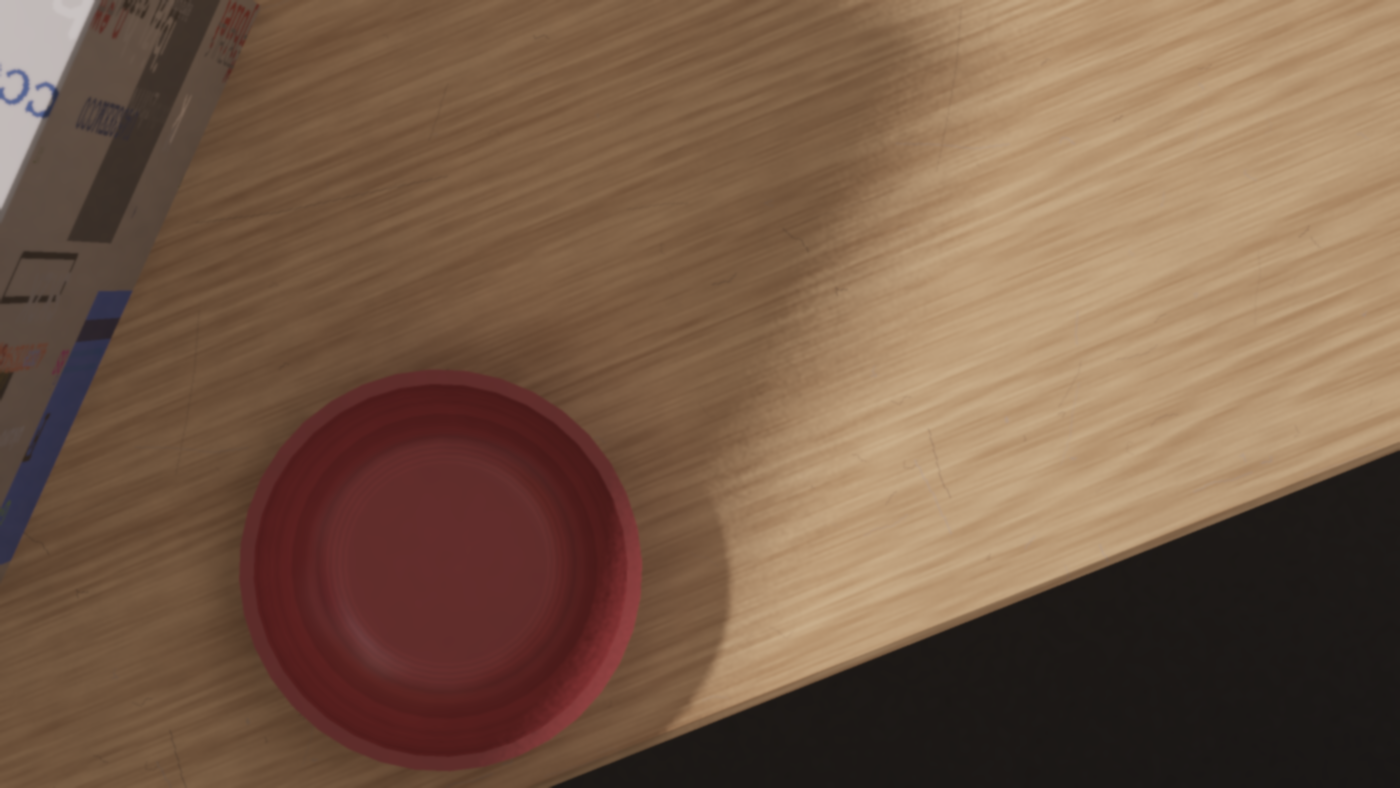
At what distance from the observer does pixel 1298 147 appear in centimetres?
68.2

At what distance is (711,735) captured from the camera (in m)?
1.300

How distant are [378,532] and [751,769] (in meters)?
0.638

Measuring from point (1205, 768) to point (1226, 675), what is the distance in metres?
0.039

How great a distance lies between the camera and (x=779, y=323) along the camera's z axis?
684 mm

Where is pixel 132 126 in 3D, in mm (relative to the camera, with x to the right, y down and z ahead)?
(-106, -50, 602)

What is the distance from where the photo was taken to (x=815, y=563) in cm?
68.5

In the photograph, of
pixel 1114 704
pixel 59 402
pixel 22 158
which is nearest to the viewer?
pixel 22 158

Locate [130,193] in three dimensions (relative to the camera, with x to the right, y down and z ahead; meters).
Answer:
(-0.111, -0.039, 0.630)

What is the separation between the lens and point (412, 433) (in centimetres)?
67.7

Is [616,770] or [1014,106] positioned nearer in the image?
[1014,106]

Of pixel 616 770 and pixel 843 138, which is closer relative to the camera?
pixel 843 138

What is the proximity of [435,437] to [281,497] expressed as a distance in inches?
1.38

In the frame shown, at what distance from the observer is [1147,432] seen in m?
0.684

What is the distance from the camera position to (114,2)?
0.539 metres

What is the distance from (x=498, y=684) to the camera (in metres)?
0.679

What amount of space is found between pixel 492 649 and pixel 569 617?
0.018 meters
